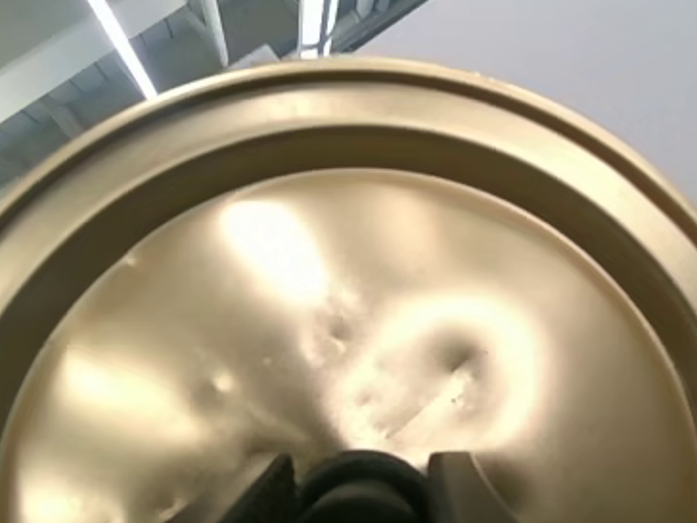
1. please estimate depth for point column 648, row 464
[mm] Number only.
143
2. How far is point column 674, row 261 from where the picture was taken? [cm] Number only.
14.3
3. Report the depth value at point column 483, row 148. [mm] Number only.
152
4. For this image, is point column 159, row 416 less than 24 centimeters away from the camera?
yes
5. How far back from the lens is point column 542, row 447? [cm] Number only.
14.6
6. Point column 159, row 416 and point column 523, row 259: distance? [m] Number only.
0.080
